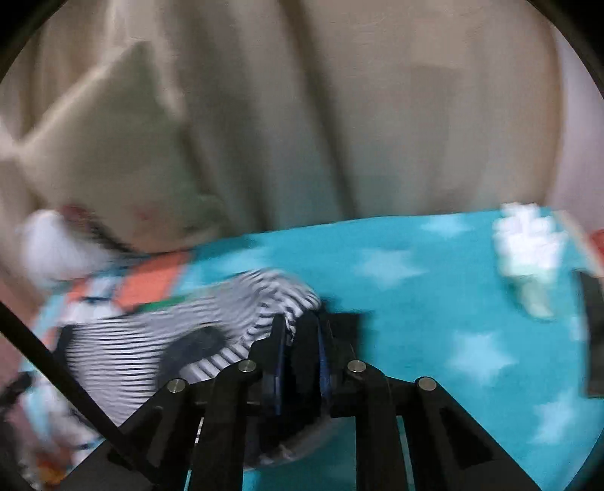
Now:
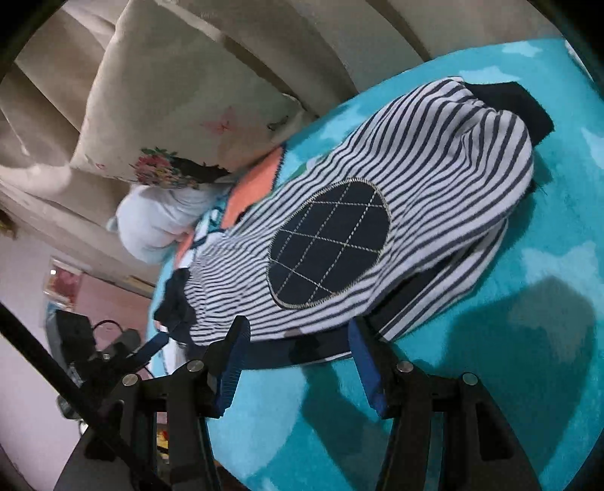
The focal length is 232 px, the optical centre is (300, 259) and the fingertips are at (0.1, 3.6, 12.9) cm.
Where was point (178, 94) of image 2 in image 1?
[120, 165]
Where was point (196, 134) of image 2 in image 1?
[121, 209]
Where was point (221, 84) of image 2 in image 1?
[158, 174]
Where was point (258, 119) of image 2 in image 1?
[176, 219]
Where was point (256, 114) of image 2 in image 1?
[176, 214]
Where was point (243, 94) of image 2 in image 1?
[171, 193]
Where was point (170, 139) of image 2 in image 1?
[99, 201]
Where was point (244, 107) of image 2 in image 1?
[168, 204]
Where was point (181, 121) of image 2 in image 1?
[113, 190]
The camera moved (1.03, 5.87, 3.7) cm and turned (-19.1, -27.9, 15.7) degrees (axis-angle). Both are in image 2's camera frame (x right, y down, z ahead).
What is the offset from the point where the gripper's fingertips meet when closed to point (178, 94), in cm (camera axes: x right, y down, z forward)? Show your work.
Match in image 1: (120, 165)
Lens distortion: too large to triangulate
Depth ~ 17.7 cm
Right of the camera ~ -13.2 cm
Down from the camera ~ -17.8 cm
Offset = (right, down, depth) - fingertips = (-13.2, -17.8, 17.7) - (0.1, 3.6, 12.9) = (-13.3, -21.4, 4.8) cm
Between the fingers? no
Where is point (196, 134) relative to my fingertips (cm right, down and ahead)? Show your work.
Match in image 1: (121, 209)
Lens distortion: too large to triangulate
Depth ~ 23.6 cm
Right of the camera ~ -12.9 cm
Down from the camera ~ -15.6 cm
Offset = (right, down, depth) - fingertips = (-12.9, -15.6, 23.6) - (0.1, 3.6, 12.9) = (-13.0, -19.2, 10.7) cm
Between the fingers? no
